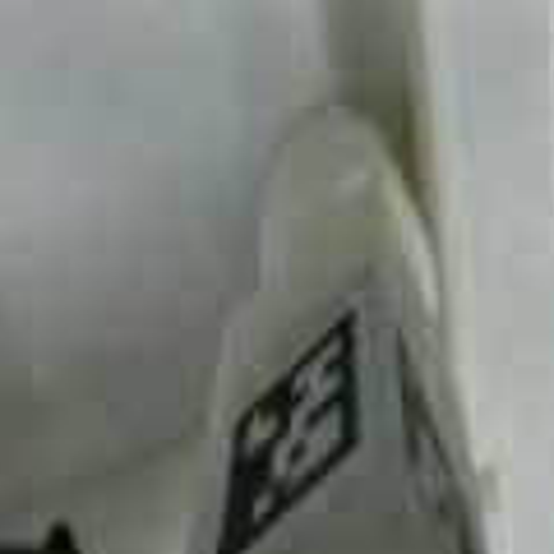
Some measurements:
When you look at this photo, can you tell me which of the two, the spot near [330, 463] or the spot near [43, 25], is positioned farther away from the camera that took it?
the spot near [43, 25]
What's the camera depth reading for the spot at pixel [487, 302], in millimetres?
136 mm
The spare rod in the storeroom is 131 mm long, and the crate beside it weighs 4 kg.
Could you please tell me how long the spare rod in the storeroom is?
131 mm
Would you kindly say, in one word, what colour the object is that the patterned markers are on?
White
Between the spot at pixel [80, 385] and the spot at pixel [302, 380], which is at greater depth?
the spot at pixel [80, 385]
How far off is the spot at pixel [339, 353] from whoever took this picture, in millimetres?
96 mm
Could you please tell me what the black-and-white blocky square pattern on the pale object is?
It is a printed fiducial marker, similar to an AprilTag or ArUco tag.
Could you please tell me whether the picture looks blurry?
Yes, it does.
